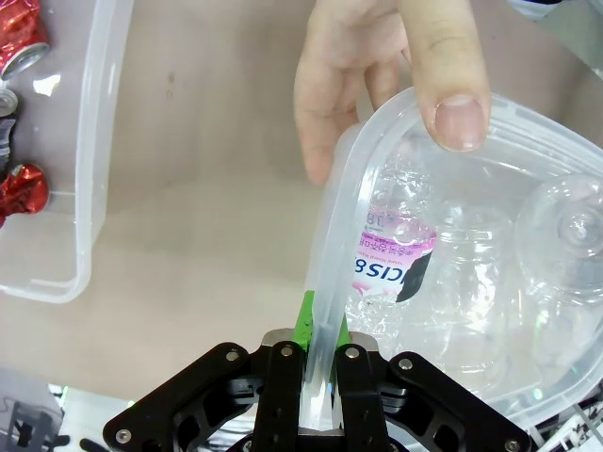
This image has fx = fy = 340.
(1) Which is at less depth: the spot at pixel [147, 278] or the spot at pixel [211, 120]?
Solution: spot at pixel [211, 120]
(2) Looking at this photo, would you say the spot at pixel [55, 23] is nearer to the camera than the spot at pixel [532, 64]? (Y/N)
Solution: Y
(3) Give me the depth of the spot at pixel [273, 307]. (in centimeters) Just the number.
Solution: 36.4
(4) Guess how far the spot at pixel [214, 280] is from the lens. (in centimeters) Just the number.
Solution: 33.9
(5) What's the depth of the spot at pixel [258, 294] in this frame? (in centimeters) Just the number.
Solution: 35.4
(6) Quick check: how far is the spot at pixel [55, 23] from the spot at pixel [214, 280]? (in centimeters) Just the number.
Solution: 30.1
